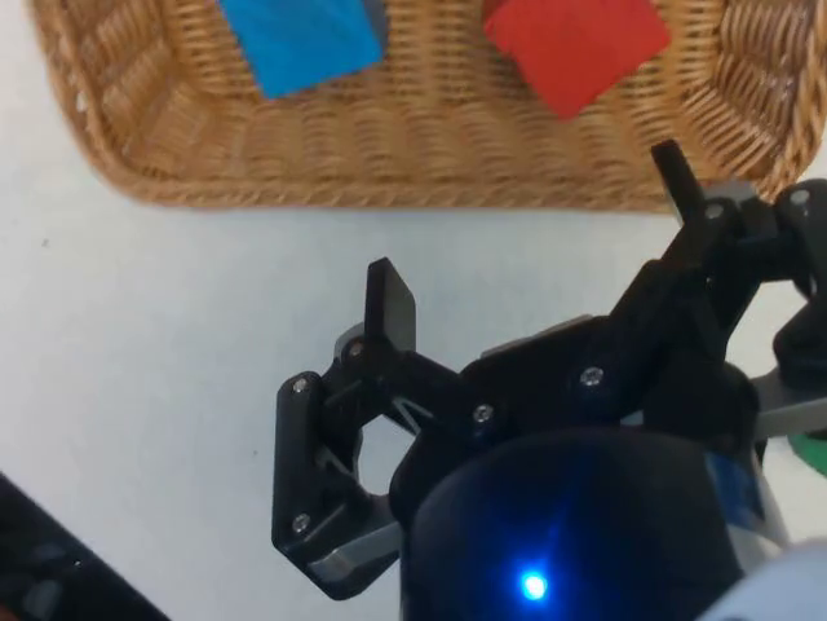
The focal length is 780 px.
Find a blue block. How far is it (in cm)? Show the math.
Position in the image: (301, 40)
Edges: (242, 49), (383, 49)
Apparent size = 383 − 242 = 141 px
Actual size ≈ 5.2 cm
Depth = focal length × actual size ÷ apparent size = 780 × 5.2 ÷ 141 = 28.8 cm
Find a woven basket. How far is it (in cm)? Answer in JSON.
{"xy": [427, 142], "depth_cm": 34.2}
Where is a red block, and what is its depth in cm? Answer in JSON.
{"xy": [576, 45], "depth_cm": 28.1}
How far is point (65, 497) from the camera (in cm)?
56.3
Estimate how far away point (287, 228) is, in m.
0.417
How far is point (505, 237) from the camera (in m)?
0.412
